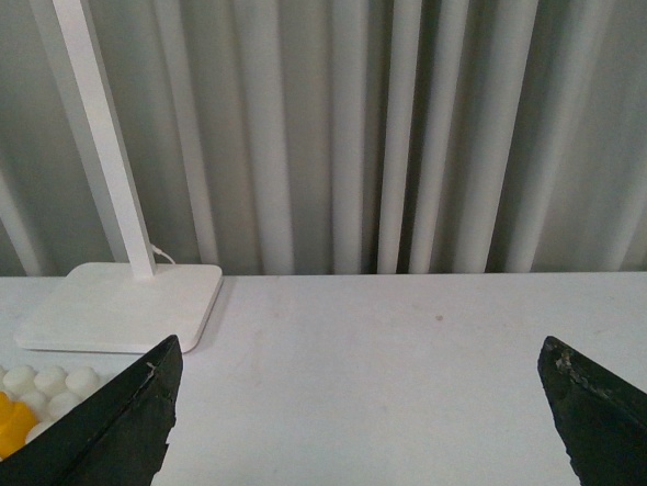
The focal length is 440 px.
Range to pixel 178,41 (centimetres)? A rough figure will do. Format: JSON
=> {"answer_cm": 49}
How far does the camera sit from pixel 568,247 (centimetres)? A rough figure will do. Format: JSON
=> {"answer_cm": 67}
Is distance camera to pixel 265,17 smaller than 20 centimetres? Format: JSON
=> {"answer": false}
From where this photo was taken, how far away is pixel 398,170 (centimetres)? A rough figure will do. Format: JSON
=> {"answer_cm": 56}
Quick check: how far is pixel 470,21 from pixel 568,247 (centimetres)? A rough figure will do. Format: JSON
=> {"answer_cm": 37}
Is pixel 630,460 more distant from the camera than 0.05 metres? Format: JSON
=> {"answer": true}
